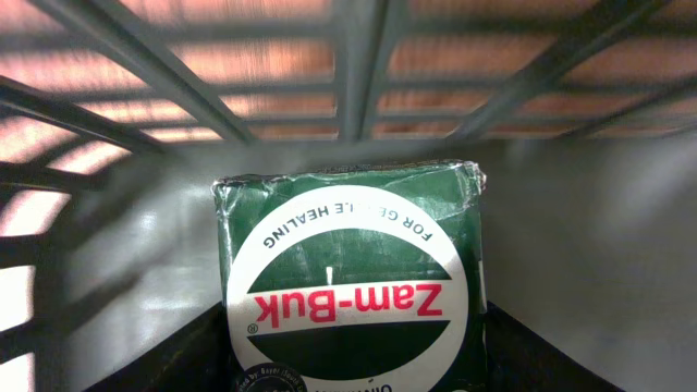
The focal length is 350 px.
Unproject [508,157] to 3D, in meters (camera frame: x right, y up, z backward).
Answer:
(0.071, 0.018, -0.159)

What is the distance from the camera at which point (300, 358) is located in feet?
0.253

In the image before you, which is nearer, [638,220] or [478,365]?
[478,365]

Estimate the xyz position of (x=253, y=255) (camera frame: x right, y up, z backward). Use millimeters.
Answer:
(-22, -13, -80)

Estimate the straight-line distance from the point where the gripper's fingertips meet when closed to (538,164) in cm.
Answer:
11.7

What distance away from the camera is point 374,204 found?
0.079 metres

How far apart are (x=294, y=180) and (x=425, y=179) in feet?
0.097

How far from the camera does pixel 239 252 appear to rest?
0.263 feet

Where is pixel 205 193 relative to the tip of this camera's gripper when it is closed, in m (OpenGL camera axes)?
(-0.064, 0.035, -0.061)

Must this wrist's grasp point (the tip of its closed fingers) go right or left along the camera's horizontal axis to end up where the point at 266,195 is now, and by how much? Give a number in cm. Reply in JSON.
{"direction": "left", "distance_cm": 1.8}

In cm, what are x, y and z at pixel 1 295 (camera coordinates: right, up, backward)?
(-15.4, -4.3, -15.4)

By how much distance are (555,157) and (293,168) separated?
11.9 centimetres

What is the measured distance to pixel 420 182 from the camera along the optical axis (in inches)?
3.15

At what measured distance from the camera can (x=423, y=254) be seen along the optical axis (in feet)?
0.259

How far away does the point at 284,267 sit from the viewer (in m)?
0.079

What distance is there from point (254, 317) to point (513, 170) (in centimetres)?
13.1

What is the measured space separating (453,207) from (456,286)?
18 mm

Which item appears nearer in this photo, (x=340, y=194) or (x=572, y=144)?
(x=340, y=194)

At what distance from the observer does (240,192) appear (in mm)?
81

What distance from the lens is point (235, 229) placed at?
8.0 cm

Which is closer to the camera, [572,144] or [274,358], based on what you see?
[274,358]

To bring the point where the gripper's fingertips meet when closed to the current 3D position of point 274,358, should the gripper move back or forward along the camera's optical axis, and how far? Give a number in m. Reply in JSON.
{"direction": "back", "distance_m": 0.018}

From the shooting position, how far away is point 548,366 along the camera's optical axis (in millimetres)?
61

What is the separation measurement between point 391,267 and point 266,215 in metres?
0.030

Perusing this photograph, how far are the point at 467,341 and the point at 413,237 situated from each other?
0.025 m
